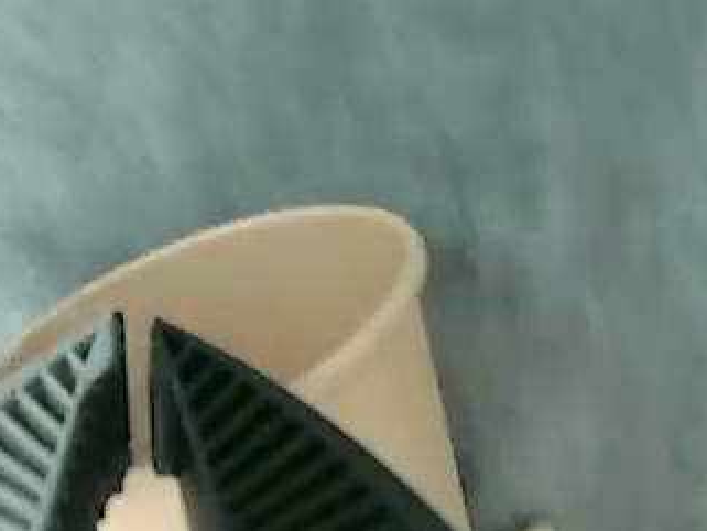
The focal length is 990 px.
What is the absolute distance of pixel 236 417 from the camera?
0.373ft

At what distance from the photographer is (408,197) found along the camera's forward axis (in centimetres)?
18.3

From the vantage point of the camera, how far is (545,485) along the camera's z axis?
20.0 cm

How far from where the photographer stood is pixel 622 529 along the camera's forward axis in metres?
0.20

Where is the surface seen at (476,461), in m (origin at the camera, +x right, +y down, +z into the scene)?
(0.023, 0.038, 0.198)

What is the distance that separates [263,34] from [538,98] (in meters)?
0.05

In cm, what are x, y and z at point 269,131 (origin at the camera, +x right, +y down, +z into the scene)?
(-1.5, -2.4, 17.7)

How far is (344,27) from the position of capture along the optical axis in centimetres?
17.4

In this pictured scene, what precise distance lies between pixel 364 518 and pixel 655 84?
11.4 cm

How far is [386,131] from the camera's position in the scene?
0.18m

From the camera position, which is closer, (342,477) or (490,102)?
(342,477)

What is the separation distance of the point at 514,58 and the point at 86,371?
0.10 m

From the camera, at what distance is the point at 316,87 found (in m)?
0.18

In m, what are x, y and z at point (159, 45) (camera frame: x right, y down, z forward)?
(-0.034, -0.039, 0.172)

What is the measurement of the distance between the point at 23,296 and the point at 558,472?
10.8 cm

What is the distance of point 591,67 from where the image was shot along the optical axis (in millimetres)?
180

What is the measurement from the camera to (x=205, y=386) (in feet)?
0.39

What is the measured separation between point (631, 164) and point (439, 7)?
0.146 feet

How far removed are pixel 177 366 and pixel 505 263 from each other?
0.08m

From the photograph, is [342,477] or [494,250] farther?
[494,250]
